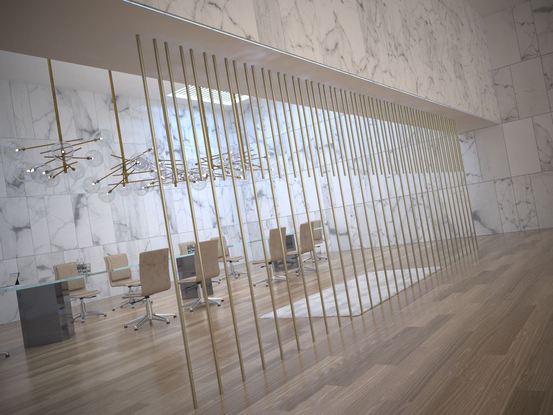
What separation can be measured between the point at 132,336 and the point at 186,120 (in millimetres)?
9333

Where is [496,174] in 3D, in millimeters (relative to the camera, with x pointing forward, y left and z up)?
(11144, -5121, 773)

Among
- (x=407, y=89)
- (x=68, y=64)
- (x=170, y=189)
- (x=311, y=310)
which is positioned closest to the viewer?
(x=311, y=310)

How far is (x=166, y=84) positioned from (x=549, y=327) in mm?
10625

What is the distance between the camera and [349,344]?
3946 millimetres

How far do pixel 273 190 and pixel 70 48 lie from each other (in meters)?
1.85

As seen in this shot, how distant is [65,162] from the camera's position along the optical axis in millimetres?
7135

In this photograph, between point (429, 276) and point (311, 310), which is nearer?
point (311, 310)

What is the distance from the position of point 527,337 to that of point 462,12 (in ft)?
26.5

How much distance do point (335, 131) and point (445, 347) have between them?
10.6 m

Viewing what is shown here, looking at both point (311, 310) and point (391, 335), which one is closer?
point (391, 335)

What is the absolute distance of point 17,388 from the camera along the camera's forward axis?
428cm

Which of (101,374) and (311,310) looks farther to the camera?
(311,310)

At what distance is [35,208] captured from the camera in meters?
10.2

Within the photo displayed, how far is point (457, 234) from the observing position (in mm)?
11756

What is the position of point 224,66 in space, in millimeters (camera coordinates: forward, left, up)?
(4167, 453, 1224)

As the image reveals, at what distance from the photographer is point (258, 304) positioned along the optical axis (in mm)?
6722

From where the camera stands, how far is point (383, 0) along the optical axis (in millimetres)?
6104

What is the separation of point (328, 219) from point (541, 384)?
11342mm

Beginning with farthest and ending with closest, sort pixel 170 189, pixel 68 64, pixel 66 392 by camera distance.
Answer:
pixel 170 189 → pixel 68 64 → pixel 66 392

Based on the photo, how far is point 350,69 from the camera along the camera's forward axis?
500cm

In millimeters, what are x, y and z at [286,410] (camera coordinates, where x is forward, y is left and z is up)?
(2777, -58, -1179)

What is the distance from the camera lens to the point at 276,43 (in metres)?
3.95
